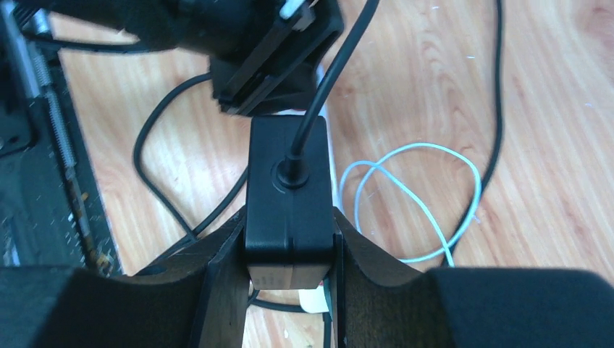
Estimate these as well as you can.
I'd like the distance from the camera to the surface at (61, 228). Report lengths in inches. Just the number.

12.5

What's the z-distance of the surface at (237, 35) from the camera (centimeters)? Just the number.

16.4

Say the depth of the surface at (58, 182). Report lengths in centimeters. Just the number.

32.3

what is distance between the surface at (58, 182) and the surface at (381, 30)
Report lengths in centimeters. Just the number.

37.5

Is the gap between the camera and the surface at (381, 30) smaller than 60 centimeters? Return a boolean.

true

